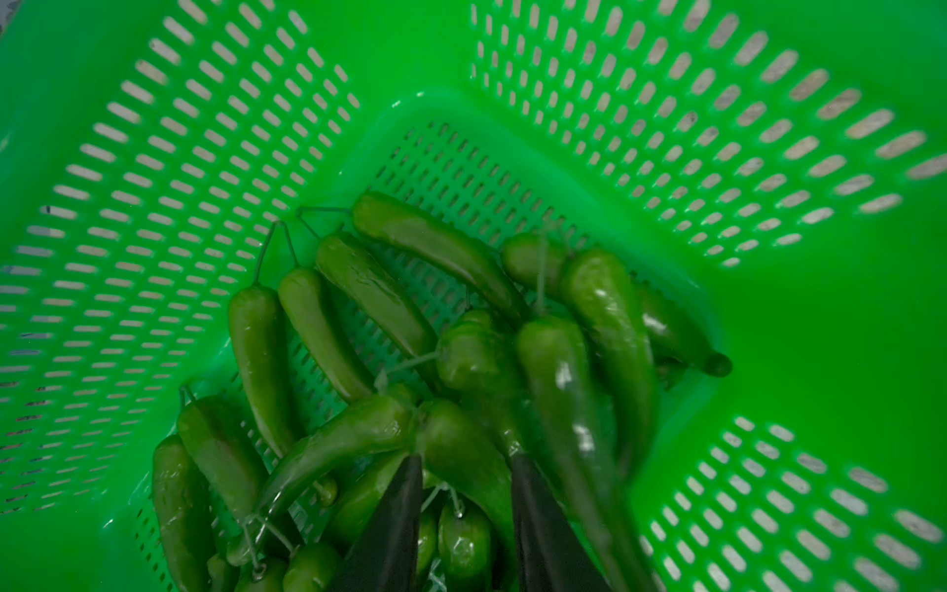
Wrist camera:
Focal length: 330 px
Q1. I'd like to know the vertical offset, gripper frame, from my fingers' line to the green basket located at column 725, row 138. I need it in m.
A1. Up by 0.081 meters.

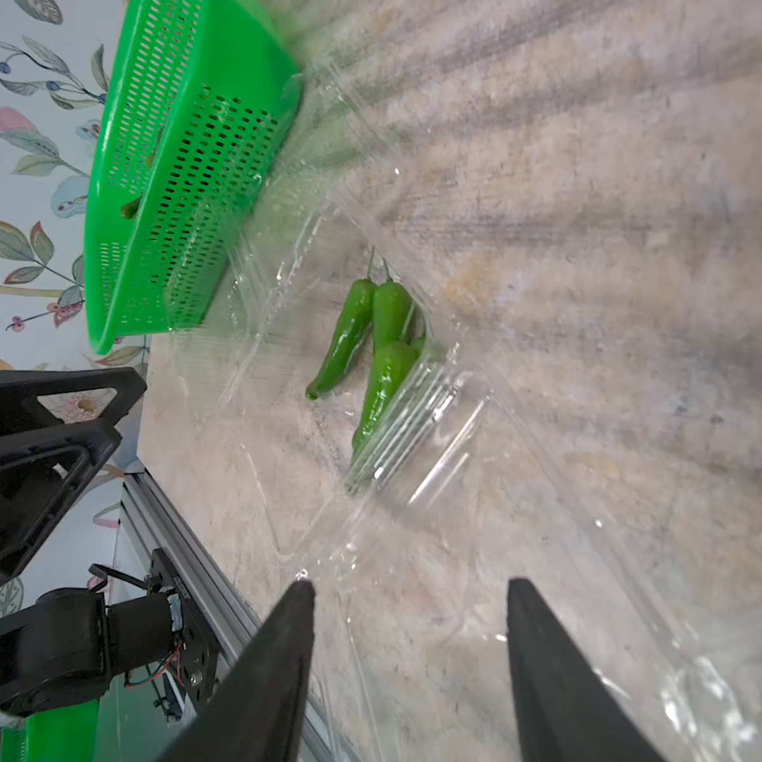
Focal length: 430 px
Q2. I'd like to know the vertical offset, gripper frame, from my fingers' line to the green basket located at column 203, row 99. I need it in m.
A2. Up by 0.111 meters.

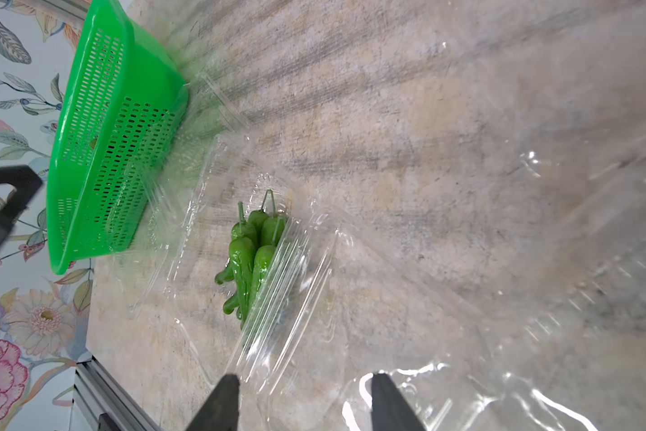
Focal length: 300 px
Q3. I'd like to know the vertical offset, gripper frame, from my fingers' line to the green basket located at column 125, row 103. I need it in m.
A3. Up by 0.045 meters.

